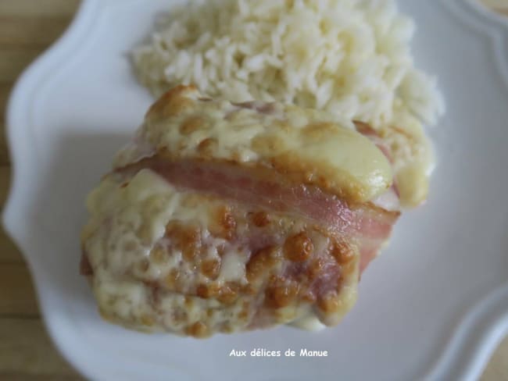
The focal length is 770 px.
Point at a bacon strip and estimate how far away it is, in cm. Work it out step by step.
Location: (278, 197)
Edges: (119, 169), (391, 230)
Apparent size = sqrt((391 - 119)^2 + (230 - 169)^2) = 279 px
Physical size ≈ 11.1 cm
Depth = focal length * physical size / apparent size = 770 * 11.1 / 279 = 30.6 cm
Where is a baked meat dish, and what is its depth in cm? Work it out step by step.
Location: (237, 217)
Edges: (83, 250), (395, 184)
Apparent size = sqrt((395 - 83)^2 + (250 - 184)^2) = 319 px
Physical size ≈ 12.6 cm
Depth = focal length * physical size / apparent size = 770 * 12.6 / 319 = 30.4 cm
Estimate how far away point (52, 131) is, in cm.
37.3
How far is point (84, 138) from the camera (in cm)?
37.4
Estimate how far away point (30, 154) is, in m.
0.361
